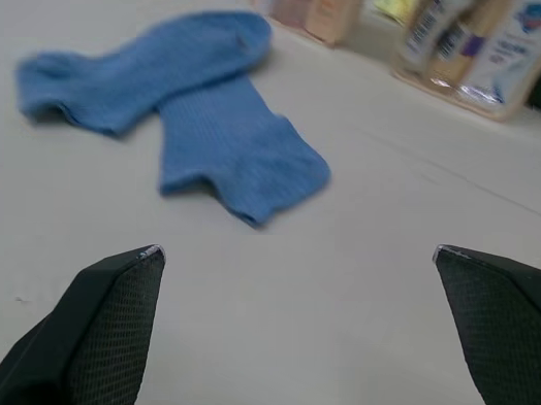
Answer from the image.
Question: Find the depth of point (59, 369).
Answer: 2.2 inches

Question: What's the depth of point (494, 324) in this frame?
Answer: 3.0 inches

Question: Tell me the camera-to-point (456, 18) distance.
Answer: 13.5 inches

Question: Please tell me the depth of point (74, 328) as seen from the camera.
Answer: 2.4 inches

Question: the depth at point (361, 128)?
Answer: 11.9 inches

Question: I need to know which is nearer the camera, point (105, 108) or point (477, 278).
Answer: point (477, 278)

